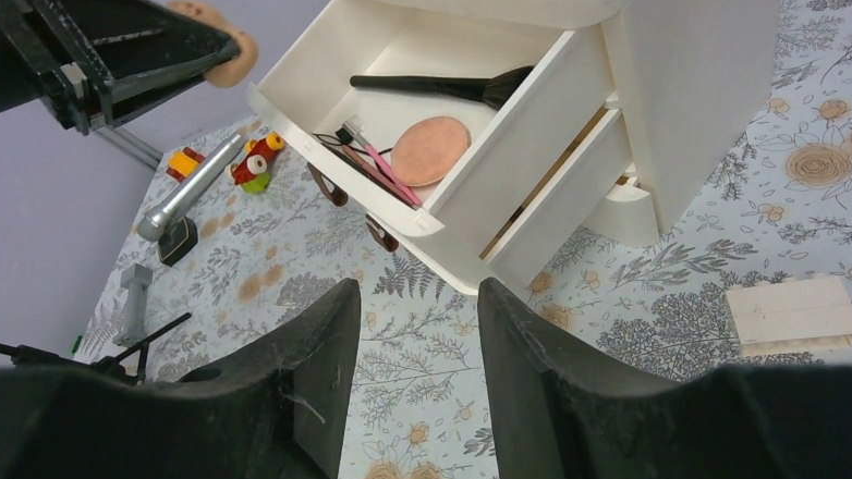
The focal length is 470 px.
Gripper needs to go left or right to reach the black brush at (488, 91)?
right

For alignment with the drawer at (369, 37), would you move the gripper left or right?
left

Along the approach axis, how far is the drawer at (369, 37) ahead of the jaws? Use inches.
12.9 inches

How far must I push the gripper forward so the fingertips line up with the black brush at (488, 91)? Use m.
0.199 metres

